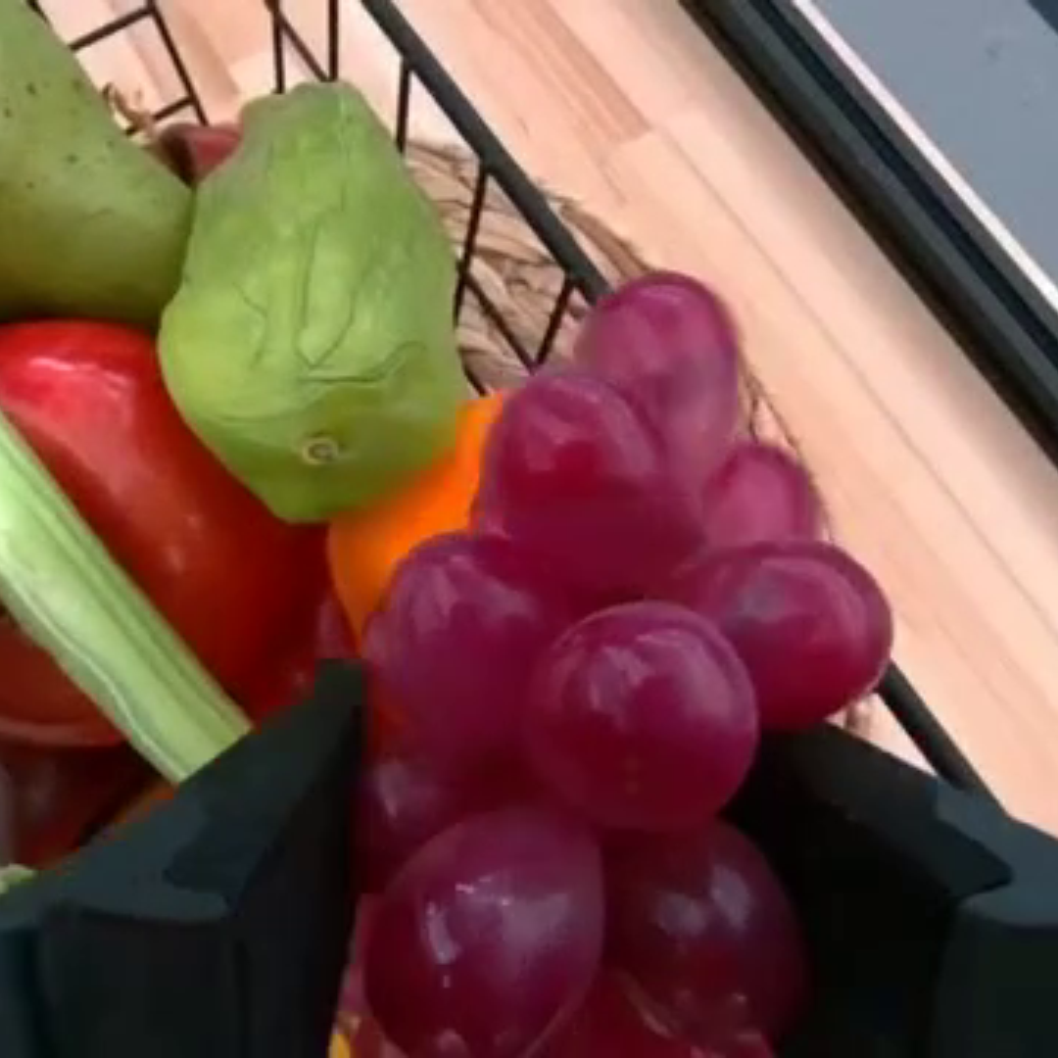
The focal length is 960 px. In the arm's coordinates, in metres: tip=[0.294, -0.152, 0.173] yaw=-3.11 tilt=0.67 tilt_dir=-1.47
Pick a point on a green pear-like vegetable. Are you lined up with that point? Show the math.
Green pear-like vegetable: at (315, 380)
Going straight down, the gripper lands at: (540, 697)
Offset right in the image ≈ -0.028 m
Offset up in the image ≈ 0.042 m
Image right, in the arm's axes = (cos(yaw), sin(yaw)) = (cos(-3.11), sin(-3.11)) = (-1.000, -0.032)
Image up, in the arm's axes = (-sin(yaw), cos(yaw)) = (0.032, -1.000)
Move = offset right * image right + offset up * image up = -0.028 * (-1.000, -0.032) + 0.042 * (0.032, -1.000) = (0.029, -0.041) m
Target = tip + move = (0.294, -0.152) + (0.029, -0.041) = (0.323, -0.193) m
Length of the move = sqrt(0.029^2 + (-0.041)^2) = 0.050 m
Lined up (within 0.02 m)? 0.050 >= 0.02, so no
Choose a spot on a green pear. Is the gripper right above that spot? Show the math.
Green pear: at (22, 210)
Going straight down, the gripper lands at: (540, 697)
Offset right in the image ≈ -0.086 m
Offset up in the image ≈ 0.089 m
Image right, in the arm's axes = (cos(yaw), sin(yaw)) = (cos(-3.11), sin(-3.11)) = (-1.000, -0.032)
Image up, in the arm's axes = (-sin(yaw), cos(yaw)) = (0.032, -1.000)
Move = offset right * image right + offset up * image up = -0.086 * (-1.000, -0.032) + 0.089 * (0.032, -1.000) = (0.089, -0.086) m
Target = tip + move = (0.294, -0.152) + (0.089, -0.086) = (0.383, -0.238) m
Length of the move = sqrt(0.089^2 + (-0.086)^2) = 0.124 m
Lined up (within 0.02 m)? 0.124 >= 0.02, so no
